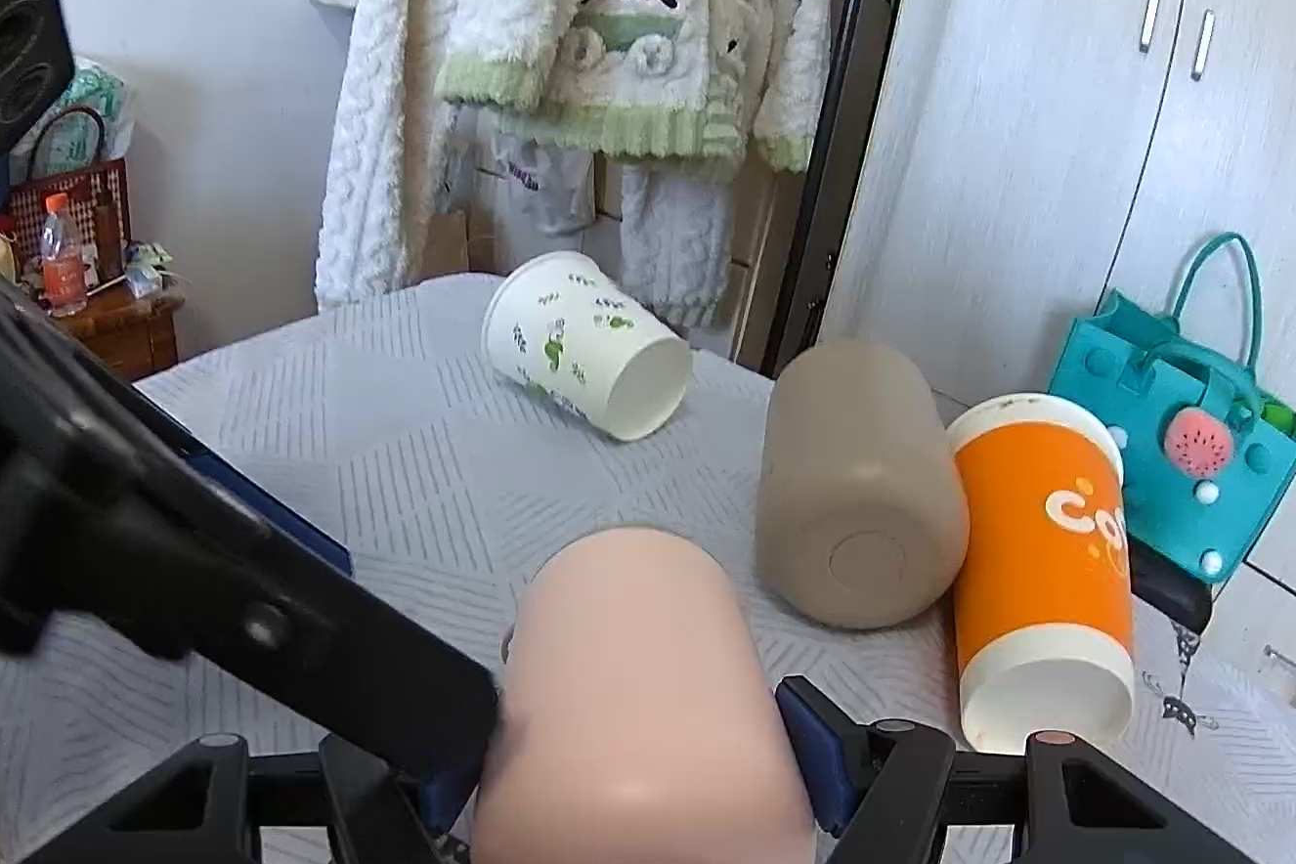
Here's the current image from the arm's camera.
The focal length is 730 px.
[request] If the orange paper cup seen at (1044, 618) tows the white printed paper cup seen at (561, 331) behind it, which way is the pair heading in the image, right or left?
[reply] Right.
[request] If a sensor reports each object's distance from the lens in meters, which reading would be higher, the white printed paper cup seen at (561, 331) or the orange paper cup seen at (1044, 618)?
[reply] The white printed paper cup.
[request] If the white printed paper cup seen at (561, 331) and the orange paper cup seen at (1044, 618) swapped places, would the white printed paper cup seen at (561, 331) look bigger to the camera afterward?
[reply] Yes.
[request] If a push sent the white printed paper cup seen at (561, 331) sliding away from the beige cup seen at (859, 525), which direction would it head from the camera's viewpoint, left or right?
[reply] Left.
